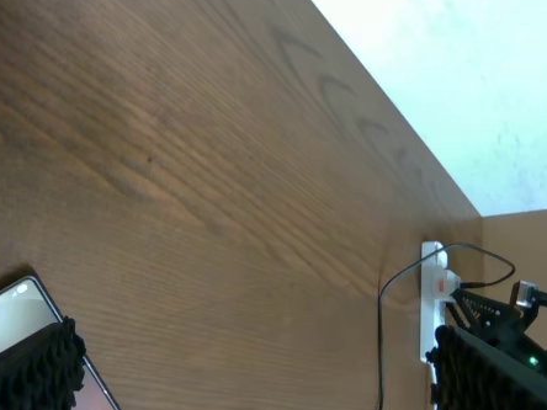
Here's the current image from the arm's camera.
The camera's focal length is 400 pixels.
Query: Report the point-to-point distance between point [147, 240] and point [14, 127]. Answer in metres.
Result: Roughly 0.113 m
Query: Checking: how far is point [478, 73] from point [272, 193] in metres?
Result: Roughly 0.431 m
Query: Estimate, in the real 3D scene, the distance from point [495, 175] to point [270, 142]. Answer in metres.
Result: Roughly 0.717 m
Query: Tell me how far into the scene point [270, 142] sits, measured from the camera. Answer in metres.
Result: Roughly 0.426 m
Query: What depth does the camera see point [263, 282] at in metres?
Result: Roughly 0.391 m
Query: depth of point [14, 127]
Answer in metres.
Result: Roughly 0.235 m
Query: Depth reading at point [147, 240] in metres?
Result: Roughly 0.297 m
